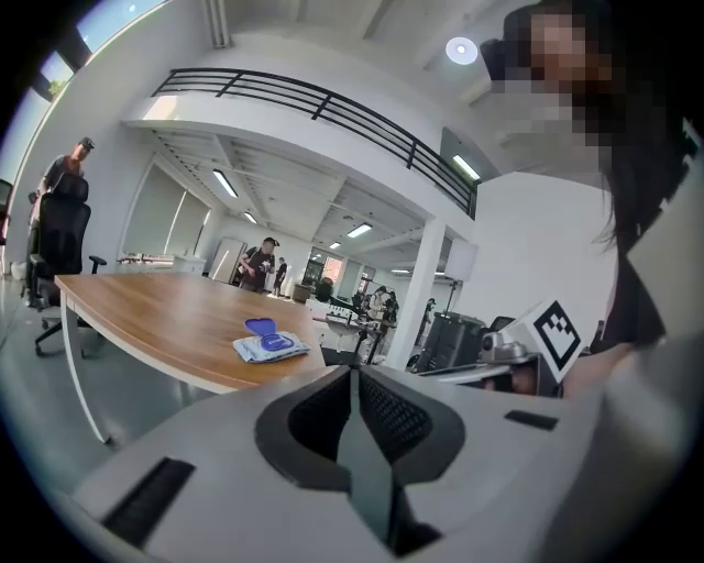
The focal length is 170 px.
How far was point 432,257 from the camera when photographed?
7.317ft

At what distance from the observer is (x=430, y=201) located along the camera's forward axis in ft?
7.063

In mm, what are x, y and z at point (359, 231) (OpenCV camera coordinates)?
(90, -1086, 3491)

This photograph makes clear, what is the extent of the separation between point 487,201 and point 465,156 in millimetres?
1137

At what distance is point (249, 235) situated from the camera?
450.2 cm

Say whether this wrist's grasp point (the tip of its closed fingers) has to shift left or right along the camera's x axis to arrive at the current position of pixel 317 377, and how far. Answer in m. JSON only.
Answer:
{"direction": "left", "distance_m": 0.030}

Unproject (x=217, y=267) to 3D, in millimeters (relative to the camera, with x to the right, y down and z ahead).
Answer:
(-4327, -439, 4337)

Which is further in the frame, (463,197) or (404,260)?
(404,260)

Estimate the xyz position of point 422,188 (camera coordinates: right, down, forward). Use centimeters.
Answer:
(96.6, -132.8, 208.5)

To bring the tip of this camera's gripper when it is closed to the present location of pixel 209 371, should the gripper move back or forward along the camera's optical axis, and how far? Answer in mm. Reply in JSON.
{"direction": "forward", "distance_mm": 141}

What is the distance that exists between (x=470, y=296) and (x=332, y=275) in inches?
130.82

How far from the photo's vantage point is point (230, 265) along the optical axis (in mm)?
4487

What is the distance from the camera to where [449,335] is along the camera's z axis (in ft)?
5.399

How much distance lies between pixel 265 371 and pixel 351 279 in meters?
4.185

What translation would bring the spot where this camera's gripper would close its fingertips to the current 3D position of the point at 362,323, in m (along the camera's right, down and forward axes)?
(0.093, 0.517, 2.084)

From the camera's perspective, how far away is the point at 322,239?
4.325 meters

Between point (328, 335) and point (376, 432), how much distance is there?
2330 mm

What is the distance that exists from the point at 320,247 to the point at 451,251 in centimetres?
356.3

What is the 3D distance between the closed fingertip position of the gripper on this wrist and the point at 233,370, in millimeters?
359

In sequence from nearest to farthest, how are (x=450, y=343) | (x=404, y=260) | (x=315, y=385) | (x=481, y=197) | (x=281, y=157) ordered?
(x=315, y=385)
(x=450, y=343)
(x=281, y=157)
(x=481, y=197)
(x=404, y=260)

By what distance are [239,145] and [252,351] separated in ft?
10.164

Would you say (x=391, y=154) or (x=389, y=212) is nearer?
(x=391, y=154)

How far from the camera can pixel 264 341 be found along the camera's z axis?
1.369ft

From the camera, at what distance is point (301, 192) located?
3038 mm

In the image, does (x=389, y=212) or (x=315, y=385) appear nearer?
(x=315, y=385)

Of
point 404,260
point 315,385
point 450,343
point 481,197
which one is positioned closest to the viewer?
point 315,385

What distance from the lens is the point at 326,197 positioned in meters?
2.930
